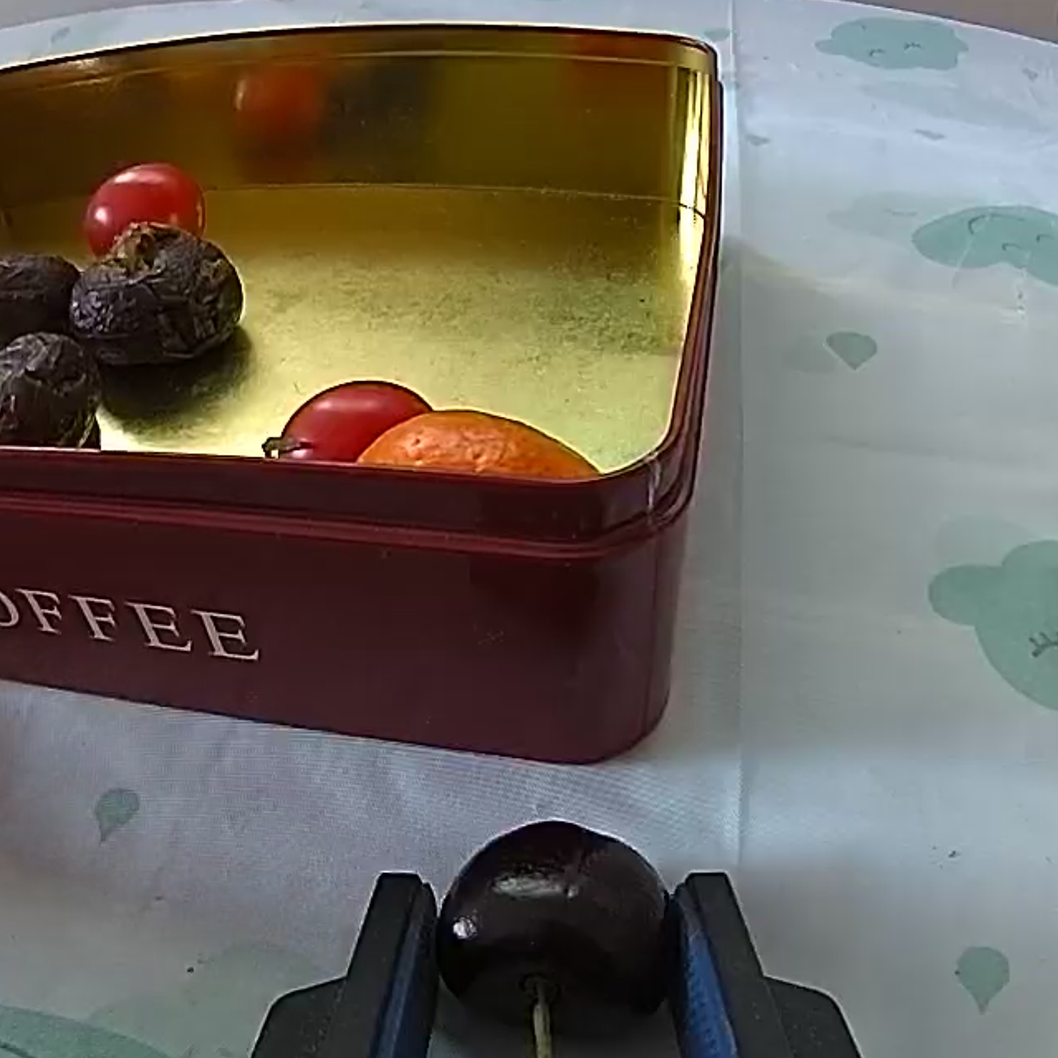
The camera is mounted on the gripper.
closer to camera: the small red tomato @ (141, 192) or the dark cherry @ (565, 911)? The dark cherry
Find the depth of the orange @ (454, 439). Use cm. Around 12.8 cm
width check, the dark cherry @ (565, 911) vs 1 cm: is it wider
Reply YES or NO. YES
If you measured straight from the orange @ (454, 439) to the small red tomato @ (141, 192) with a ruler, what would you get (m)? Around 0.153 m
